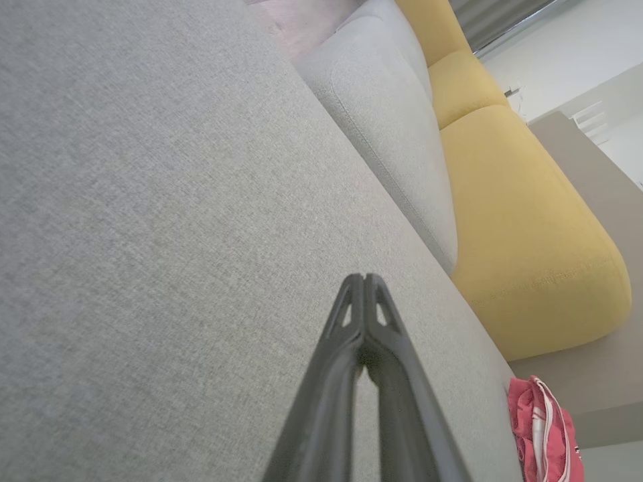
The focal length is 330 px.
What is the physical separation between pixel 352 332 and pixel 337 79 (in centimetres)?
62.3

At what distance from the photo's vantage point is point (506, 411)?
1.468 ft

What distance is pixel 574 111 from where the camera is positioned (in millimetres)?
1599

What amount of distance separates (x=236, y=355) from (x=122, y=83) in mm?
157

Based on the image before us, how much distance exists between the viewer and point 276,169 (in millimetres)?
257

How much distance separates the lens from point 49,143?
14.8 cm

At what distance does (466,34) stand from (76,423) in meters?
3.937

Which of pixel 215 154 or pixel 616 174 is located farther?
pixel 616 174

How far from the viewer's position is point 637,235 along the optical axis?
0.879m

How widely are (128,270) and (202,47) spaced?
0.629 ft

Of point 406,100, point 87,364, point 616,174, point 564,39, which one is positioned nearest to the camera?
point 87,364

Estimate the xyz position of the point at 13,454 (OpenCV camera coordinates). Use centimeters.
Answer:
(-9.9, 6.9, 10.7)

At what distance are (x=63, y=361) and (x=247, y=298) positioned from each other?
8.4cm

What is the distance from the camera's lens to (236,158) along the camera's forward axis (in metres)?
0.228

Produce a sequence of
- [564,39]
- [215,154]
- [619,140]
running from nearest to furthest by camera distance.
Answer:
1. [215,154]
2. [619,140]
3. [564,39]

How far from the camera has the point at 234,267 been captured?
191 mm

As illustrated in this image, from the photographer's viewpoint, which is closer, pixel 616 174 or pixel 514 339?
pixel 514 339

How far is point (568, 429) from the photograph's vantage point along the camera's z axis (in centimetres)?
45.6

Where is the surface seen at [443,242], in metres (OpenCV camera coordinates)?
(0.286, 0.003, 0.743)

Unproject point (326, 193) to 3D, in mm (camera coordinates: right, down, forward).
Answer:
(5, -42, 298)

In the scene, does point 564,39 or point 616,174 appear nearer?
point 616,174

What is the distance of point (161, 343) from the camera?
0.490 feet

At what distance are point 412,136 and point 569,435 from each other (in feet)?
2.176
